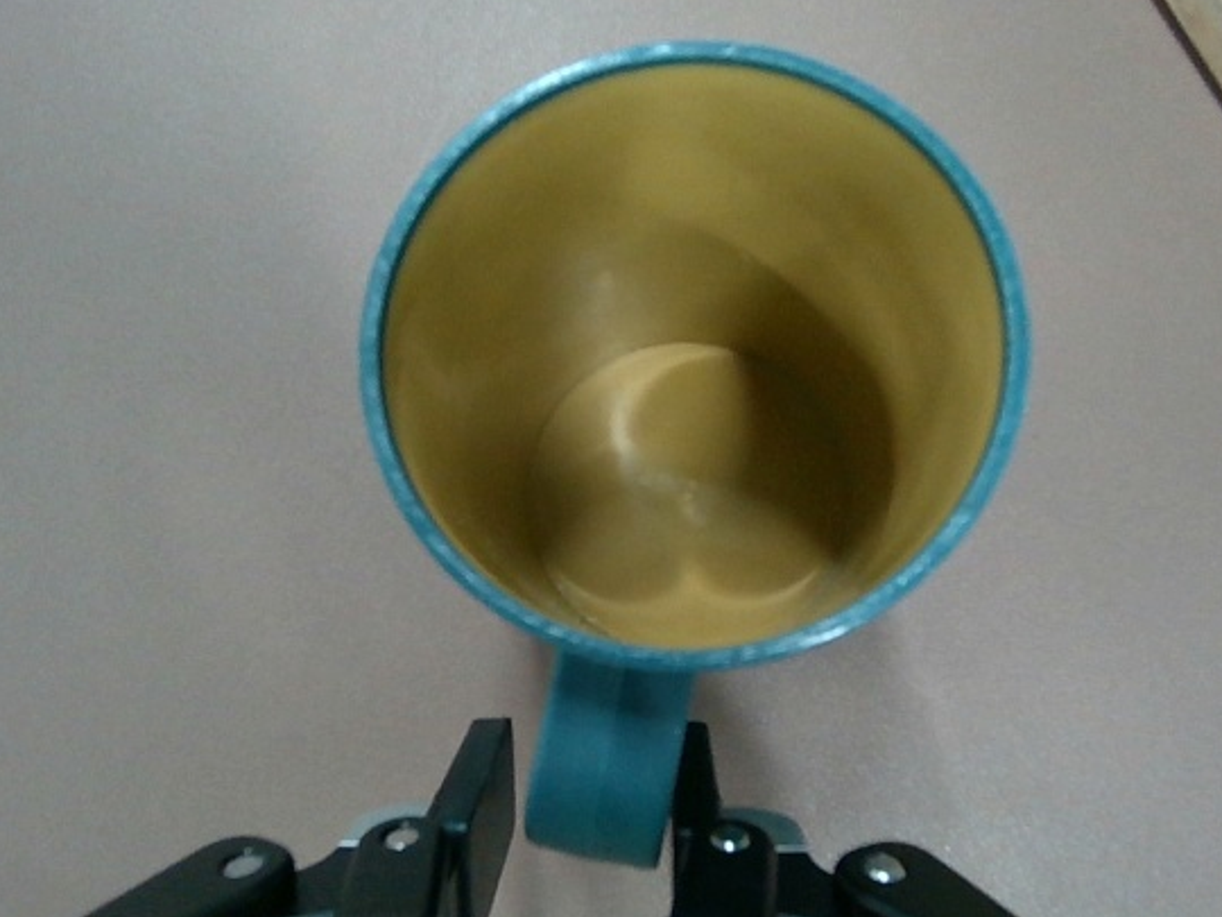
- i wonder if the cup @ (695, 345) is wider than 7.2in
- nope
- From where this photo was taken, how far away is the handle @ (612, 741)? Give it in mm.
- I'd say 127mm.
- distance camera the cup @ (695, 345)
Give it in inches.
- 7.7in, roughly.
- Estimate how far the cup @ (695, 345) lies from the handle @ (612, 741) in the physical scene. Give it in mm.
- Close to 97mm.
